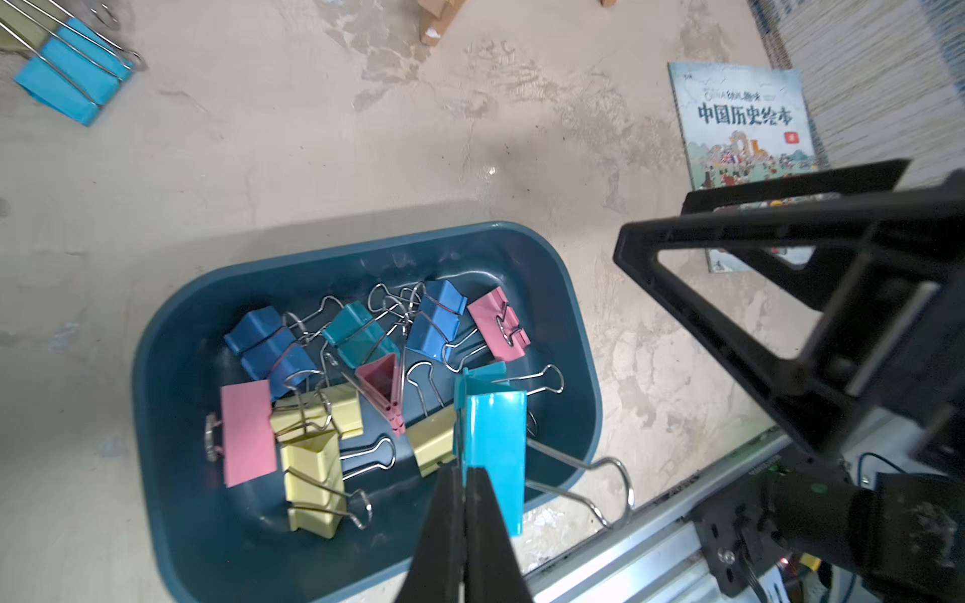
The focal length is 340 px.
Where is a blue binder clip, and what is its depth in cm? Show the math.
Location: (444, 302)
Opposite edges: (420, 353), (446, 280)
Size in the image = √((446 − 420)² + (353 − 280)²) = 77 px
Real size ≈ 5.3 cm
Distance = focal length × real size ÷ size in the image = 340 × 5.3 ÷ 77 = 23.4 cm
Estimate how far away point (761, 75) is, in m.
0.414
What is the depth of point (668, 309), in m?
0.117
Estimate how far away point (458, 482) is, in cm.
8.5
